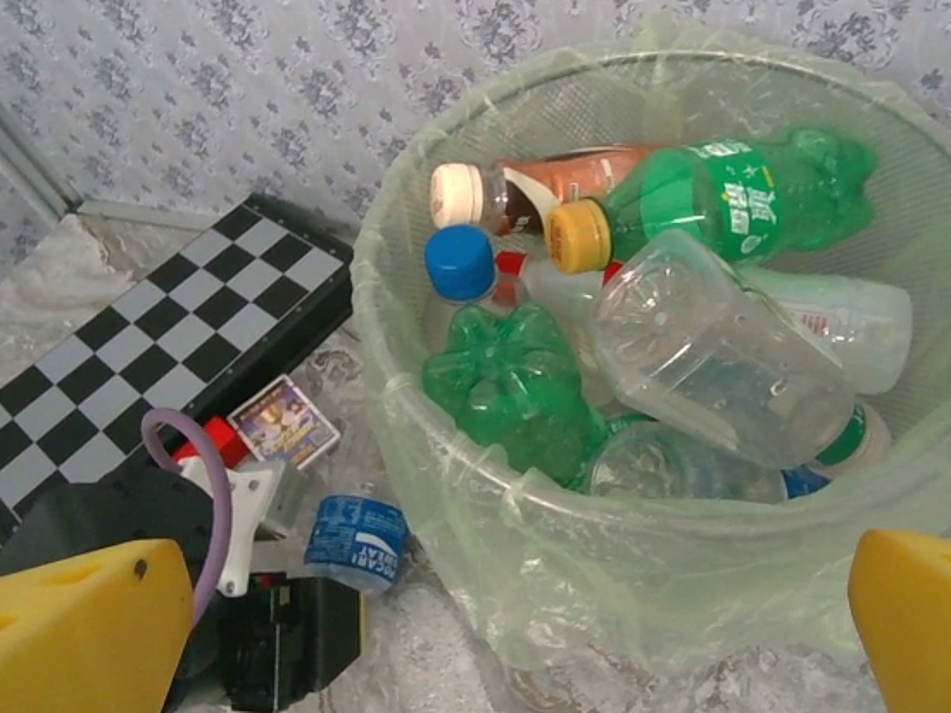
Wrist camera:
the small card seen at (x=282, y=429) width, estimated: 6.0cm
closest between the filmy-lined round bin seen at (x=673, y=584) and the blue cap seen at (x=459, y=251): the filmy-lined round bin
depth reading for the small card seen at (x=282, y=429): 55.1cm
line length the small card seen at (x=282, y=429) to the blue cap seen at (x=459, y=251): 32.9cm
